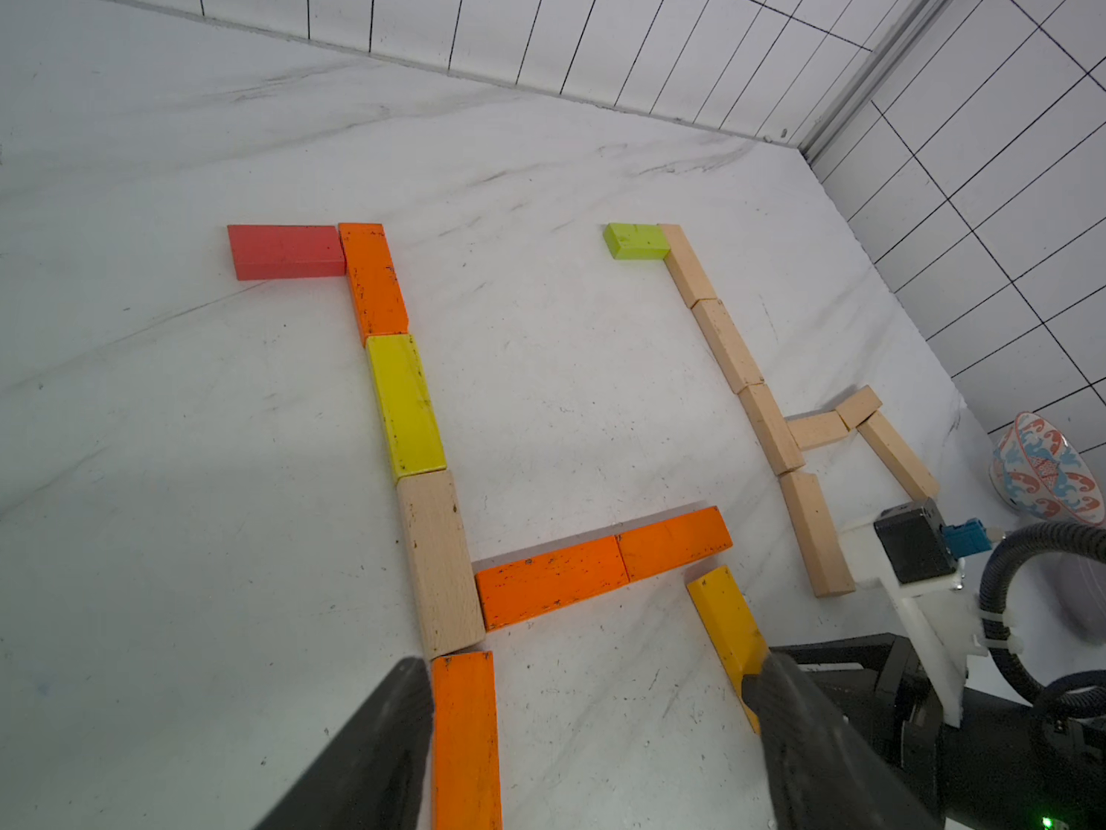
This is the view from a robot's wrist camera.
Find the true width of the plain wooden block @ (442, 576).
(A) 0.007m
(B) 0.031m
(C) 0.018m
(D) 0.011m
B
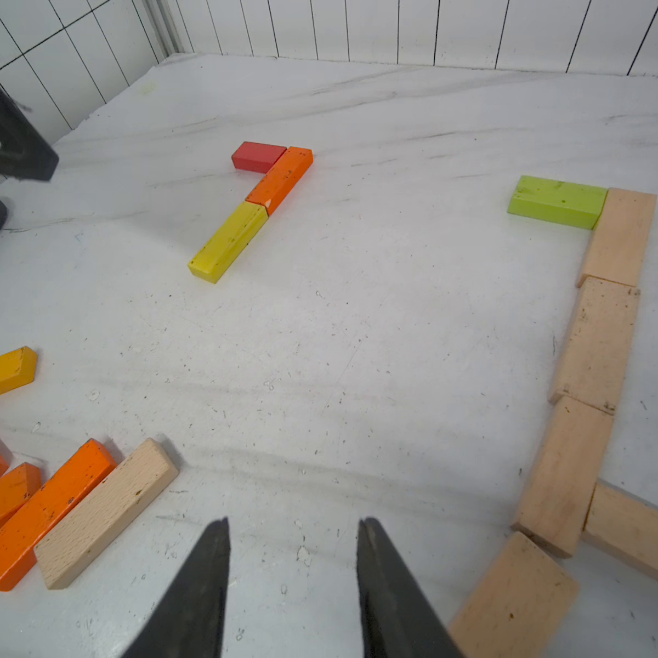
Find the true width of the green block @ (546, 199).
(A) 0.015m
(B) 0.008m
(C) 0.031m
C
